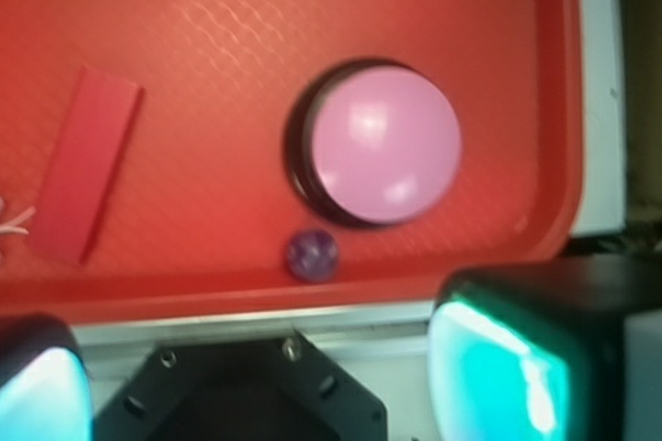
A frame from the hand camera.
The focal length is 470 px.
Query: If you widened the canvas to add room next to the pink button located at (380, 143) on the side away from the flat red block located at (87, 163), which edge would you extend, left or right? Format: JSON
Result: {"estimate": "right"}
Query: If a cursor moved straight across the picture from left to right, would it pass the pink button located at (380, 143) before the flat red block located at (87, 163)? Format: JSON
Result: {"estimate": "no"}
